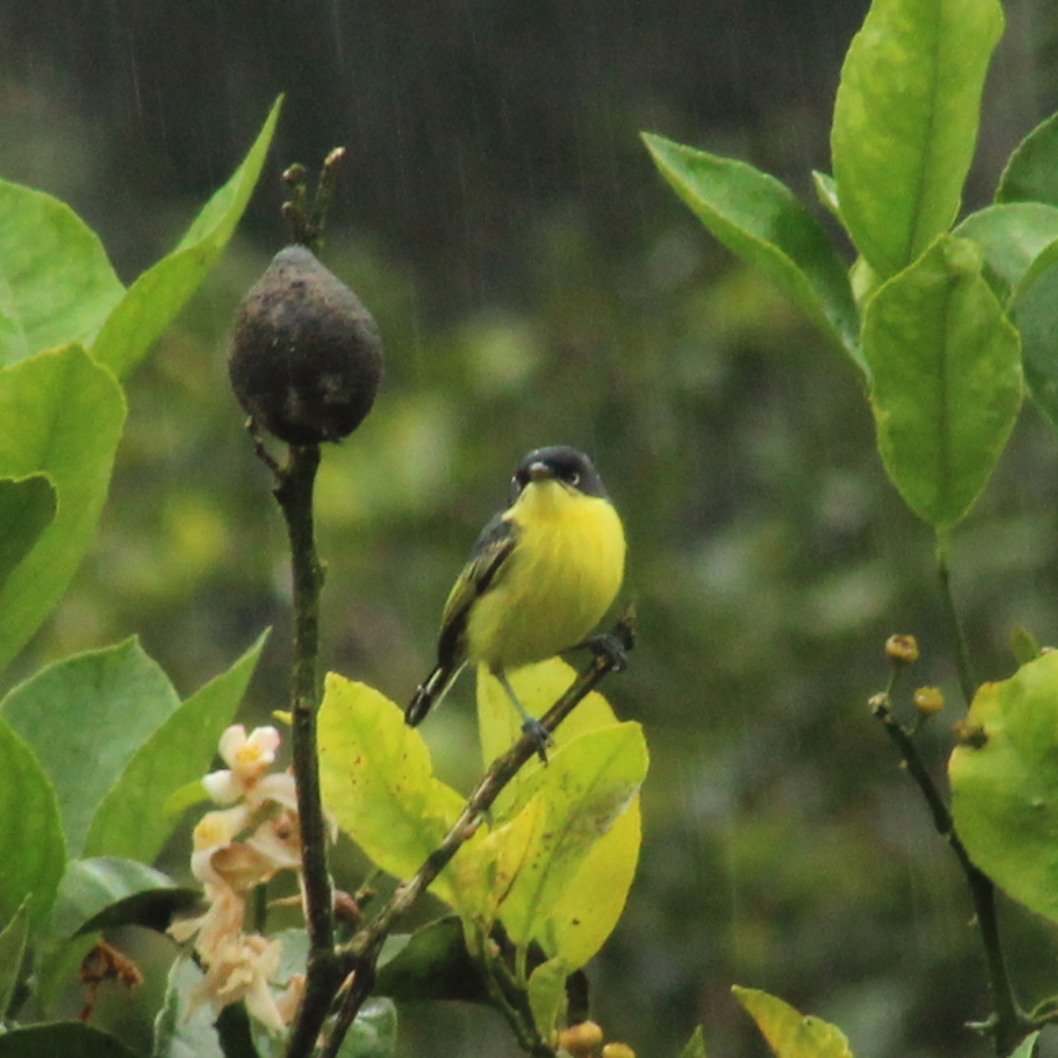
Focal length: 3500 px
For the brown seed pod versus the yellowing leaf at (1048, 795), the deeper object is the yellowing leaf.
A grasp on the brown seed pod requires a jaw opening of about 4.6 centimetres.
